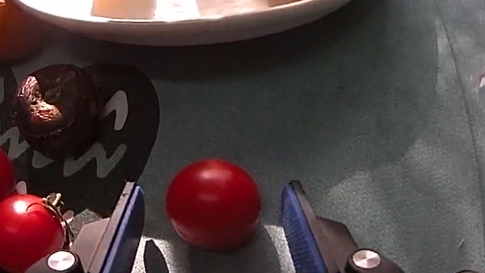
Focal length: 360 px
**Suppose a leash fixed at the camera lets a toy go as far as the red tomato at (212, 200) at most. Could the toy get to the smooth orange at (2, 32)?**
No.

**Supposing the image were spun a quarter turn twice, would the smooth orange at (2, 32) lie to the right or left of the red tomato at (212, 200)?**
Right.

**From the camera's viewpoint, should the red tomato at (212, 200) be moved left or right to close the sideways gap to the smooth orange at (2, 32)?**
Left.

